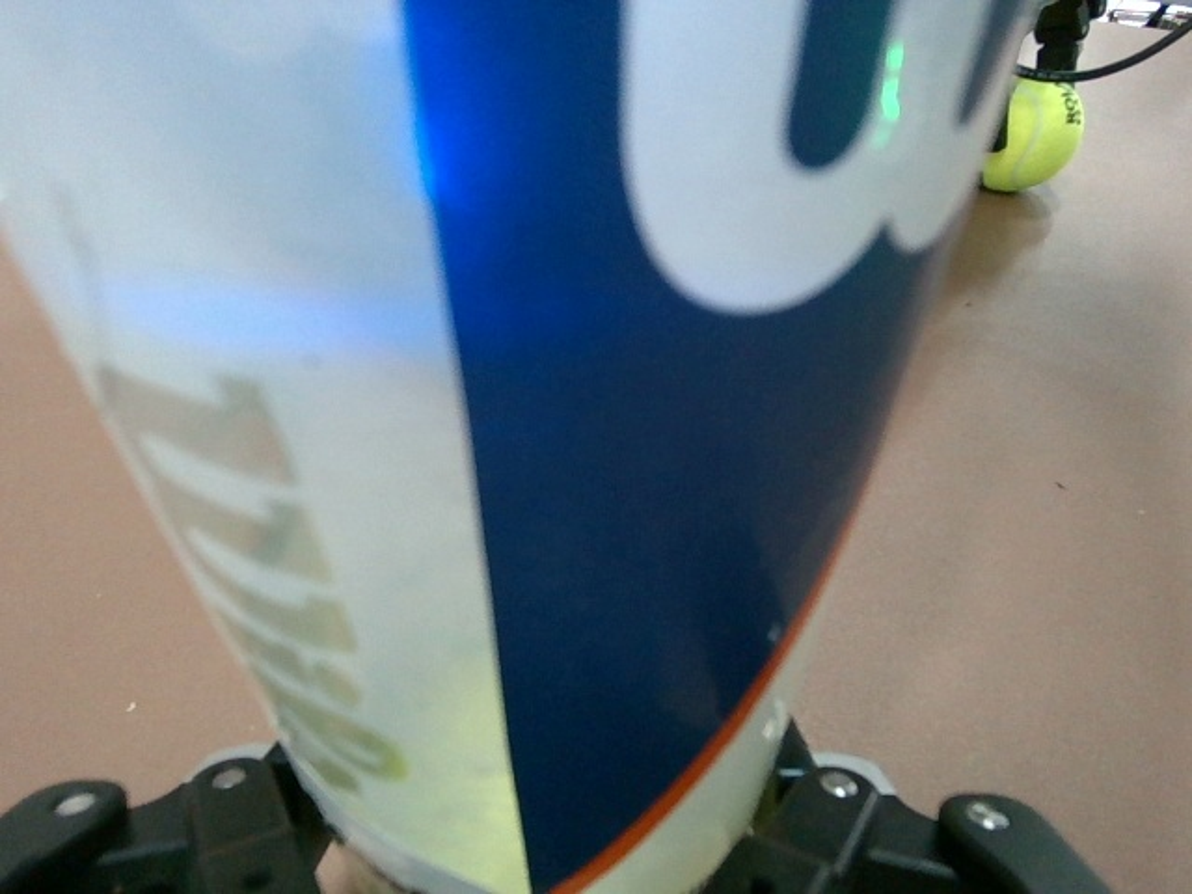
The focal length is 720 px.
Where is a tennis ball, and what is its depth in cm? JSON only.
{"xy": [1045, 125], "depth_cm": 42.1}
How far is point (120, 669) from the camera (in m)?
0.199
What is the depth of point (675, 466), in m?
0.057
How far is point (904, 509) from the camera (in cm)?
25.6
